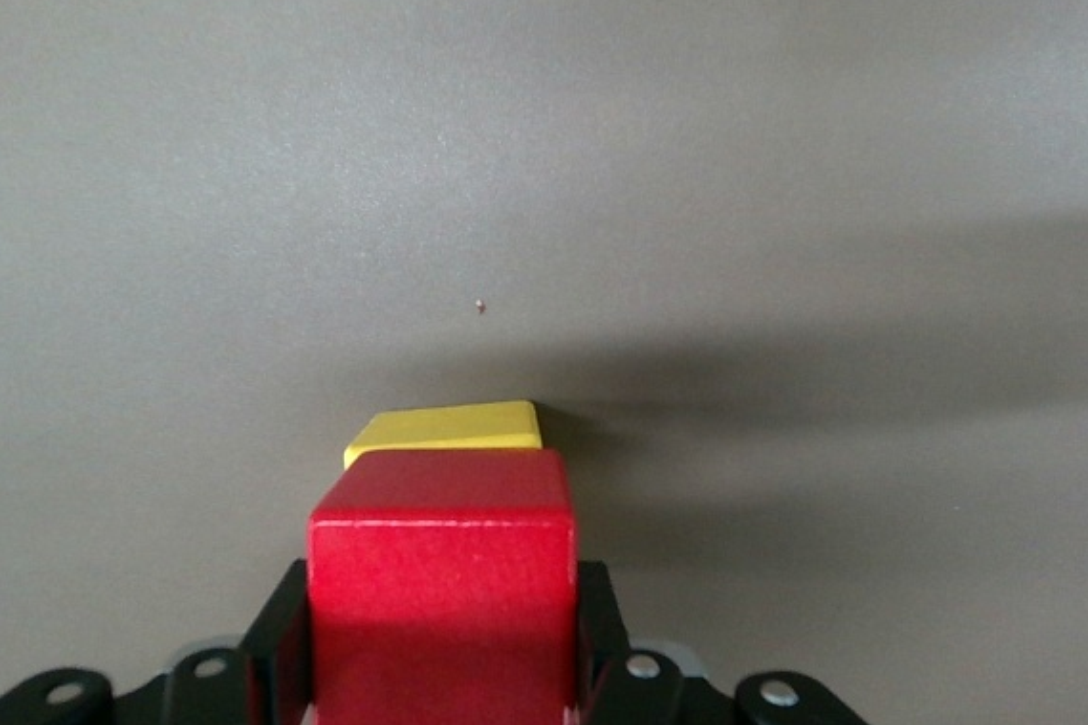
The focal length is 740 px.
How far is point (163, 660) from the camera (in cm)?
23.6
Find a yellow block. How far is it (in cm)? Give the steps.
Location: (501, 425)
Edges: (353, 441), (536, 422)
Size in pixels = sqrt((536 - 353)^2 + (441 - 422)^2) = 184 px
Physical size ≈ 4.9 cm
Distance = focal length * physical size / size in pixels = 740 * 4.9 / 184 = 19.7 cm
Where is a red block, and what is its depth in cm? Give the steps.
Location: (442, 549)
Edges: (312, 606), (574, 606)
Size in pixels = 574 - 312 = 262 px
Physical size ≈ 4.9 cm
Distance = focal length * physical size / size in pixels = 740 * 4.9 / 262 = 13.8 cm
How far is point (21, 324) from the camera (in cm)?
22.8
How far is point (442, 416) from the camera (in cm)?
21.6
